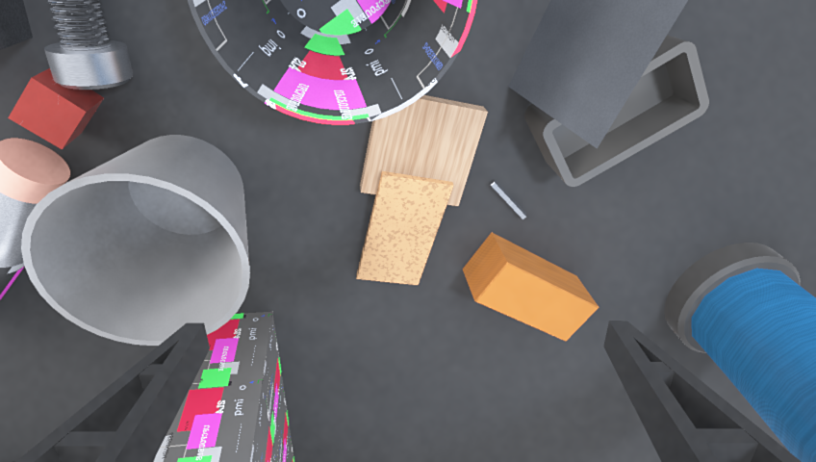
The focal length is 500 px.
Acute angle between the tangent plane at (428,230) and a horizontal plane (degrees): 8
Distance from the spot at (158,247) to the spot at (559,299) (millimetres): 234
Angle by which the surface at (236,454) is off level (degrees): 90
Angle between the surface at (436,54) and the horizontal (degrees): 80
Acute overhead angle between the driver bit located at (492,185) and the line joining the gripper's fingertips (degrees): 48
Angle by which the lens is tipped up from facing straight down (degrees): 32
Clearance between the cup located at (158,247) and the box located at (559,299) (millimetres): 135
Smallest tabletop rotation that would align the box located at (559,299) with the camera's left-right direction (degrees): 32
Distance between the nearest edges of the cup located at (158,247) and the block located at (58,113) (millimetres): 20
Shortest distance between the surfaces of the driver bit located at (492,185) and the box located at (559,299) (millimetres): 17
